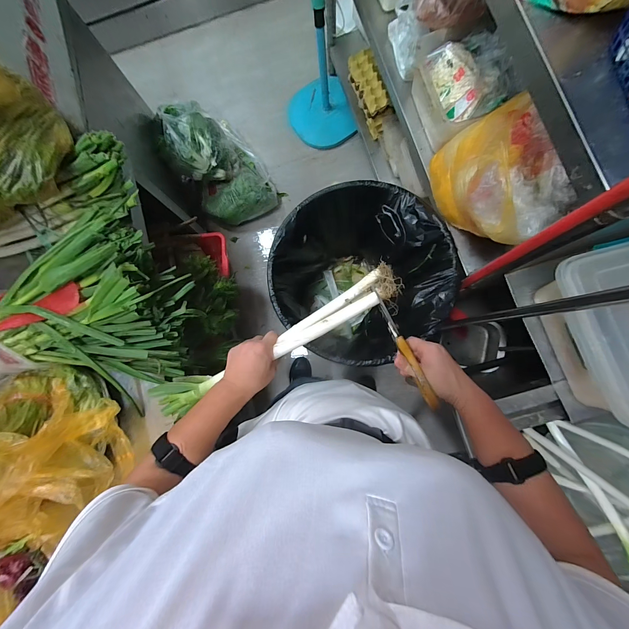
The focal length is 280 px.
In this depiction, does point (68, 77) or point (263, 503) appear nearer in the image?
point (263, 503)

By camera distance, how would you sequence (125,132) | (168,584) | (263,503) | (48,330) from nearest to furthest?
(168,584) < (263,503) < (48,330) < (125,132)

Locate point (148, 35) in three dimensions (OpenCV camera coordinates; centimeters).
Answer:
(-100.5, -168.8, 169.0)

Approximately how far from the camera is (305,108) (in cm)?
166.6

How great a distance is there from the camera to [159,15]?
1673 millimetres

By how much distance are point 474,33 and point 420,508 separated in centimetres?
114.2

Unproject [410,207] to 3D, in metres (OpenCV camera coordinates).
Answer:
(0.254, -0.281, 0.737)

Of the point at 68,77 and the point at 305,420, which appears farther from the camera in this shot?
the point at 68,77

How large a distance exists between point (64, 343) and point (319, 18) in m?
1.583

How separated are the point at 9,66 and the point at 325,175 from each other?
127.1 centimetres

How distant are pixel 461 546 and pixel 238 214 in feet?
5.183

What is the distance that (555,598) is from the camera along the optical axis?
168 mm

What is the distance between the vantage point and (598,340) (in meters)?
0.455

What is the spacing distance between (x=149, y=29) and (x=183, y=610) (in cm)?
259.6

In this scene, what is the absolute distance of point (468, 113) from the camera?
783mm

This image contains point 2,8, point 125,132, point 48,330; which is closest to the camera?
point 48,330

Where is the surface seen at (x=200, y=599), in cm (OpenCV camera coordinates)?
(-6.0, 15.0, 14.7)

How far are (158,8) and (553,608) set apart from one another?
2690 millimetres

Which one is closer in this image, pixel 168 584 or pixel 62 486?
pixel 168 584

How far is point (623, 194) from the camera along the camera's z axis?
35.2 cm

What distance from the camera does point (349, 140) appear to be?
1588 mm

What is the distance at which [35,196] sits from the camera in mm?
598

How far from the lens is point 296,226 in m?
0.765
